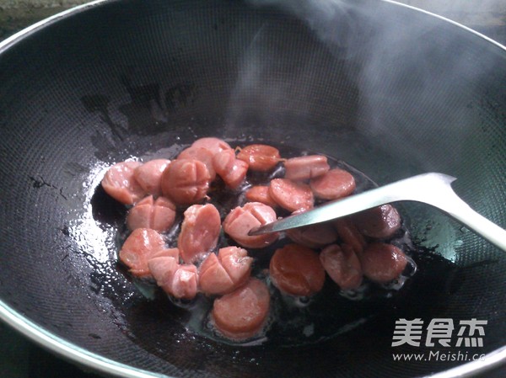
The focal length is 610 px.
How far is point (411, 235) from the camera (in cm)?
27.7
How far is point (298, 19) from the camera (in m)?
0.31
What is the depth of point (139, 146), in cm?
30.8
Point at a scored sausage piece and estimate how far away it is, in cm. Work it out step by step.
Position in the image: (242, 311)
Edge pixels: (221, 332), (266, 286)
Span in pixels = sqrt((266 - 221)^2 + (332 - 286)^2) = 64 px
Physical span ≈ 2.6 cm
Distance = focal length * physical span / span in pixels = 610 * 2.6 / 64 = 24.8 cm
